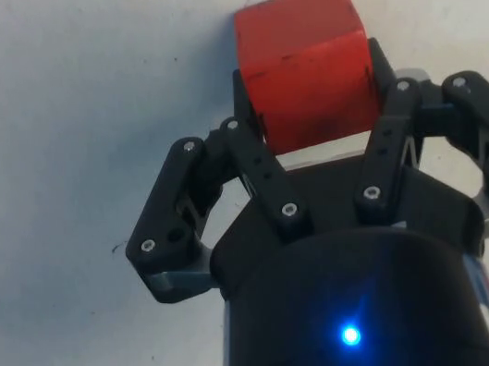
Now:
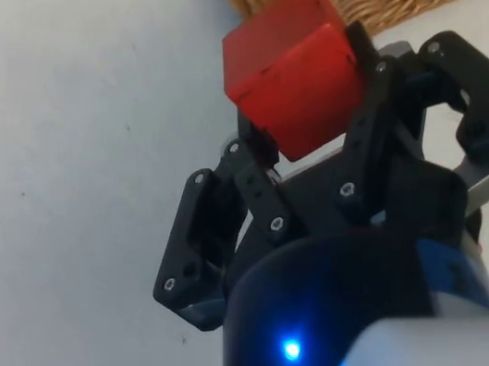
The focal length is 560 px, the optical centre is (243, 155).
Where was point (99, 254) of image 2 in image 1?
[37, 58]
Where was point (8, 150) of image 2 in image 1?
out of view
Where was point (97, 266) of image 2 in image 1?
[23, 82]
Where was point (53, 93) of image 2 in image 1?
out of view
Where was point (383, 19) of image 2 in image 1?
out of view
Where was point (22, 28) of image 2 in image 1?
out of view
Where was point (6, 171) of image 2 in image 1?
out of view
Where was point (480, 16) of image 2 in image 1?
out of view
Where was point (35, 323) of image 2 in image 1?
out of view
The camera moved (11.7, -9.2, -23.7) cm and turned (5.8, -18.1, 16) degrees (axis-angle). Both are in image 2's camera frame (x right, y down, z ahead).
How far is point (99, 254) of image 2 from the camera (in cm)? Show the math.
Same point in image 1: (37, 58)
Lens distortion: small
Without the rotation = (37, 58) rotated by (-5.8, 18.1, -16) degrees = (212, 152)
Disparity in x = 212 - 99 = 113 px
Pixels from centre = 212 - 243 = -31 px
Depth = (focal length × move right - pixels from centre × move ahead) / disparity = (560 × 11.7 - (-31) × (-23.7)) / 113 = (6552 - 734.7) / 113 = 5817.3 / 113 = 51.5 cm
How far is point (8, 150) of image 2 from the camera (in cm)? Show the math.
Same point in image 1: out of view, so can't triangulate
Depth by eye ≈ 45.7 cm
